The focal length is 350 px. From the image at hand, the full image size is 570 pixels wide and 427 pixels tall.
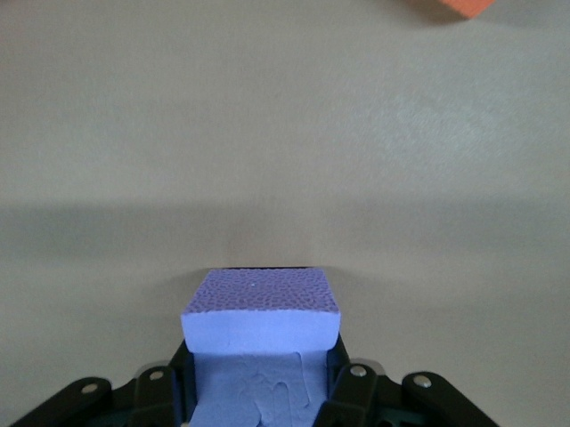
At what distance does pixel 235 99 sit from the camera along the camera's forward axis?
0.18 metres

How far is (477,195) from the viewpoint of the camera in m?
0.20

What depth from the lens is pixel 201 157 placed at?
18.6 centimetres

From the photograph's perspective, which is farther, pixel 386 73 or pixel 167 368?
pixel 386 73

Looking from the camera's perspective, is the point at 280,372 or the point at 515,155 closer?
the point at 280,372

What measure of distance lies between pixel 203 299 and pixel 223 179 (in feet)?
0.25

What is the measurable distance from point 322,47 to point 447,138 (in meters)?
0.09

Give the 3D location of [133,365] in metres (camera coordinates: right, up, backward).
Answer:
(-0.089, -0.087, -0.197)

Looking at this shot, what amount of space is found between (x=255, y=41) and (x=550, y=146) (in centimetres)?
17.5

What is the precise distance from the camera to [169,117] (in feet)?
0.60

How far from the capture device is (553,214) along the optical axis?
198mm

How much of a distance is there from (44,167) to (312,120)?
0.483 ft

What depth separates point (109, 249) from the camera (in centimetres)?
19.0

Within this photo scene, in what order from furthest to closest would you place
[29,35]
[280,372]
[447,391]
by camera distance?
1. [29,35]
2. [280,372]
3. [447,391]

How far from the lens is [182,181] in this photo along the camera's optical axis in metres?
0.19

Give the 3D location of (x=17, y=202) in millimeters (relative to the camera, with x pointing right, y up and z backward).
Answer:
(-148, 7, -187)

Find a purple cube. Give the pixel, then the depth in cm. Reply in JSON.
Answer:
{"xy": [261, 311], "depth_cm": 12.1}

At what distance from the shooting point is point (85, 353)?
0.20 meters
